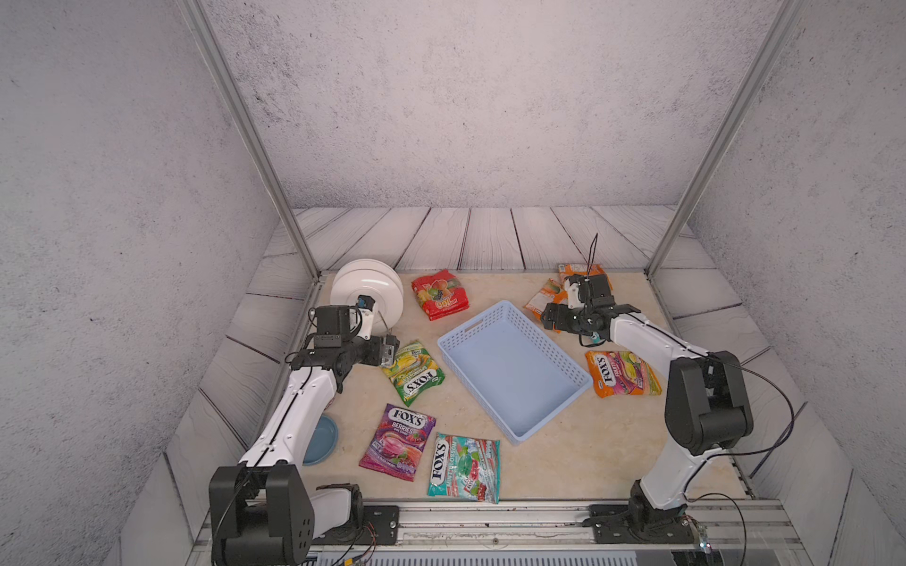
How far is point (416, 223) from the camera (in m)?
1.116
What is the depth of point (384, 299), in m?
0.973
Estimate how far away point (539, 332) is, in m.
0.981
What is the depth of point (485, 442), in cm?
84.6
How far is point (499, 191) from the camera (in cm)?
103.2
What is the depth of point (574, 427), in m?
0.887
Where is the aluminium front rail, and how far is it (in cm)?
(519, 527), 75.5 cm
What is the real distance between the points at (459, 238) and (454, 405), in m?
0.527
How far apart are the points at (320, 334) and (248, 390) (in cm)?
41.2
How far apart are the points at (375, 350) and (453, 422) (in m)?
0.293
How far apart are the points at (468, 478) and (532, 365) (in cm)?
35.6
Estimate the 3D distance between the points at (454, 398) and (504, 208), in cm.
57.2
